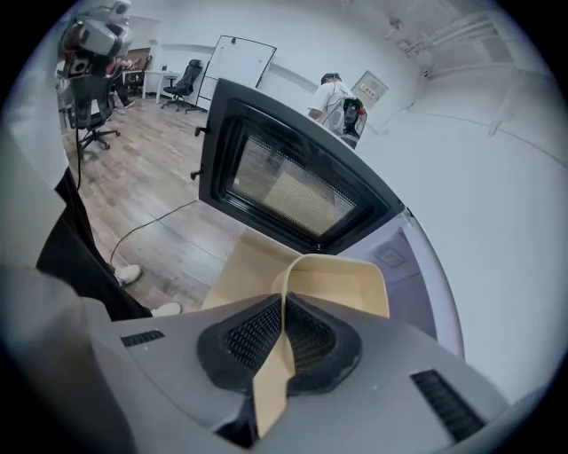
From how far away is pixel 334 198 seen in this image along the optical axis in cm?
22.0

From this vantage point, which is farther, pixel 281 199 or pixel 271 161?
pixel 281 199

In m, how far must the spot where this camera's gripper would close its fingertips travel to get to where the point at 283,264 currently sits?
0.198

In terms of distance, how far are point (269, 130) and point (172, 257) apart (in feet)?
3.285

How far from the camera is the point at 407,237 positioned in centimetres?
17.4

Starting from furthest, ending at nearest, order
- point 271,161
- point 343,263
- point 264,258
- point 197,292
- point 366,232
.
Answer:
point 197,292 > point 264,258 > point 366,232 > point 271,161 > point 343,263

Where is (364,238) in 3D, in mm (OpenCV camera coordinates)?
(160, 24, 246)

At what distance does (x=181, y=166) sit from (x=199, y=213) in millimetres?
674

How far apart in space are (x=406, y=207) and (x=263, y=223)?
0.906 ft

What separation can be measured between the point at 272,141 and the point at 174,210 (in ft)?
3.758

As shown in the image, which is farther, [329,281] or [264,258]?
[264,258]

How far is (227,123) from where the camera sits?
155 mm

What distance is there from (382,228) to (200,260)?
3.358 ft

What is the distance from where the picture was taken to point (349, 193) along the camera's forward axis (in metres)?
0.202

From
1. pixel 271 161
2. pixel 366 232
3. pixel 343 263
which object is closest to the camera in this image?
pixel 343 263

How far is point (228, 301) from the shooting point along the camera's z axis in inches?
8.18

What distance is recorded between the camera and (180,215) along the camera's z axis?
3.019ft

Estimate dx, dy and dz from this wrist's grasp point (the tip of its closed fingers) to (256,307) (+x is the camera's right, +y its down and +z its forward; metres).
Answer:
(-0.013, 0.003, -0.023)

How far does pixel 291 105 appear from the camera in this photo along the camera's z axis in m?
0.132

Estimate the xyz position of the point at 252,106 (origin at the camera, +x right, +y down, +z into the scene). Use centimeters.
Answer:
(-4.1, -15.3, 13.5)

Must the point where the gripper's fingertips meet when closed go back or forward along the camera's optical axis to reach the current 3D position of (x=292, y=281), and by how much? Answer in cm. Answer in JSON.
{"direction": "forward", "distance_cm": 3.6}

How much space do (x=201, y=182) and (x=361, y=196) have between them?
0.958ft

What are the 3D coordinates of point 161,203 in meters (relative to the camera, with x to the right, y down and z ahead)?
(-1.015, -0.188, 0.867)

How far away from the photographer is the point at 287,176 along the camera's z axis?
211 millimetres

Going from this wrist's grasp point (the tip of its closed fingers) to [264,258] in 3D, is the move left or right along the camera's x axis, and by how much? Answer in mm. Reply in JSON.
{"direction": "left", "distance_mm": 36}

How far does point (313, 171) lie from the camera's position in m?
0.191

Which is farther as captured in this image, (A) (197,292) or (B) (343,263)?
(A) (197,292)
